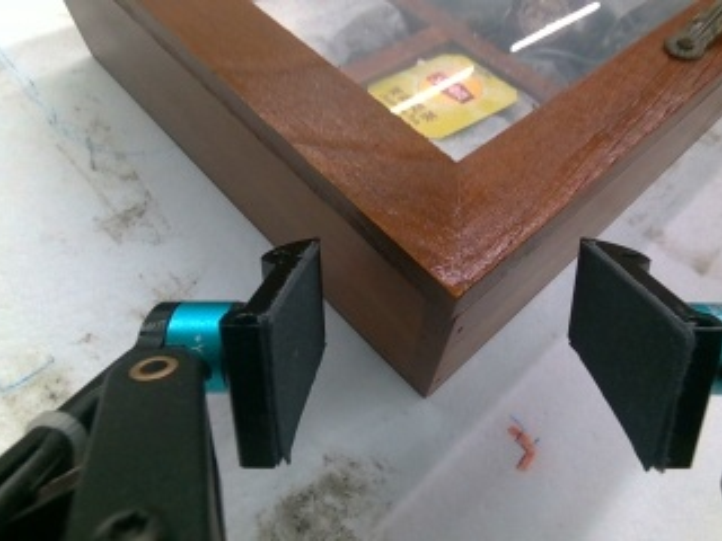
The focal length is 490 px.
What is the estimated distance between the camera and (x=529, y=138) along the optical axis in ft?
0.350

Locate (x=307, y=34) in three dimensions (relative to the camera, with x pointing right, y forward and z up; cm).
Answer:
(-1.4, 13.5, 6.4)

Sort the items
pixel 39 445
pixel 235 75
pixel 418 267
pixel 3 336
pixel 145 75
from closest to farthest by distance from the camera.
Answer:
1. pixel 39 445
2. pixel 418 267
3. pixel 235 75
4. pixel 3 336
5. pixel 145 75

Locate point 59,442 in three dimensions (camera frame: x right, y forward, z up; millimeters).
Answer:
(-40, 69, -23)

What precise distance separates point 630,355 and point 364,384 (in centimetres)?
7.3

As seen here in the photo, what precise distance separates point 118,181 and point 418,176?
0.119m

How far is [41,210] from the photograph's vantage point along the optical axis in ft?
0.549

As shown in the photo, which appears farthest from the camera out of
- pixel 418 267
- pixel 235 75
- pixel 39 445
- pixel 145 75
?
pixel 145 75

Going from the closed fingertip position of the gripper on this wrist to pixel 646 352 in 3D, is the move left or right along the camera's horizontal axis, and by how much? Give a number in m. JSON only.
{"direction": "right", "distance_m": 0.026}

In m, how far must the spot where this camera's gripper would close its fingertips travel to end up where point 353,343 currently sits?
0.039

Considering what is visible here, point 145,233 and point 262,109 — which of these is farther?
point 145,233

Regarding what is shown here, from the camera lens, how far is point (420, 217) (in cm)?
9.6

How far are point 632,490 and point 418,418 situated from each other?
0.191 ft

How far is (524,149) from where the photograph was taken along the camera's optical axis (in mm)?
105

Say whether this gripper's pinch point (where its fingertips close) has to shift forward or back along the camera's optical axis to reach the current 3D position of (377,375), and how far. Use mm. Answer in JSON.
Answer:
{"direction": "forward", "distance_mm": 24}

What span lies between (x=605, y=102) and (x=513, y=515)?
10.4 cm

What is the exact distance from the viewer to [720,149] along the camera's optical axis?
18.7 centimetres

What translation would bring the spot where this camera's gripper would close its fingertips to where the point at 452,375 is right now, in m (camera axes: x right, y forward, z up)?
(0.006, 0.024, -0.022)

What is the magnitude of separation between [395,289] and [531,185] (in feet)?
0.119

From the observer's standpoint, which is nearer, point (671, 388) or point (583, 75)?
point (671, 388)

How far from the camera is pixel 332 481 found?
0.401ft

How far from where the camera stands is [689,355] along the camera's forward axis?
6.6cm

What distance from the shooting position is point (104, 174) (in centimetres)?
17.6

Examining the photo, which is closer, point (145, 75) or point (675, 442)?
point (675, 442)

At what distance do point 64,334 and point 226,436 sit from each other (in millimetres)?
64

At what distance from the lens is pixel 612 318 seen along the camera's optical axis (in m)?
0.086

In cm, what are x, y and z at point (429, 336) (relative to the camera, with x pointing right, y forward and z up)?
(1.5, 10.5, -1.4)
